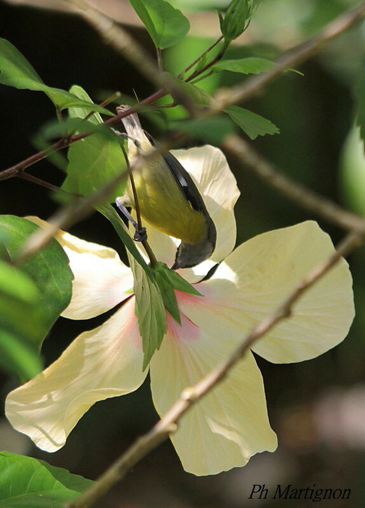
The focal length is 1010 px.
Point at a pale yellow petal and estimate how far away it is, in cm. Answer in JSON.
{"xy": [270, 288], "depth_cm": 35.7}
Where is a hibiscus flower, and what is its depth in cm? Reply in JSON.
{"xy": [197, 332], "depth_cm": 35.6}
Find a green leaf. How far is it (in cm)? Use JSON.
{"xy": [142, 291], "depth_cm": 31.6}
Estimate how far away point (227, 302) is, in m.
0.361
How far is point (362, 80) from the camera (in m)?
0.293
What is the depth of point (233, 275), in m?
0.366
